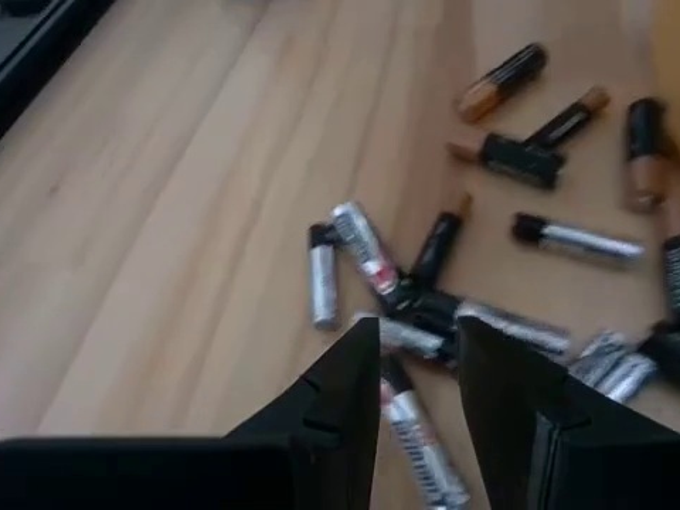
From the lens, the silvery battery located at [408, 424] is about 0.136 m away.
Straight-line distance, the silvery battery located at [408, 424] to the surface at [356, 282]: 0.059 m.
Relative to the camera, the surface at [631, 415] sits at a depth of 0.059 m.
In camera coordinates, the surface at [377, 303] has a depth of 0.169 m.
From where the picture was taken, the surface at [401, 237] is about 0.183 m away.
